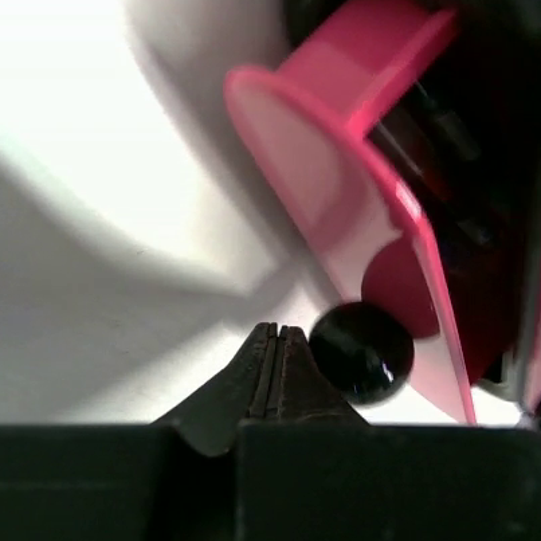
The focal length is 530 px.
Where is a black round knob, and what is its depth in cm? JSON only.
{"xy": [360, 351], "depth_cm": 12.5}
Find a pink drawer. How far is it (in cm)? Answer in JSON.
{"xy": [322, 165], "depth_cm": 9.5}
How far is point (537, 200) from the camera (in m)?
0.095
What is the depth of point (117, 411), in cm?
15.0
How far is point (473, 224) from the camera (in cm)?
12.5
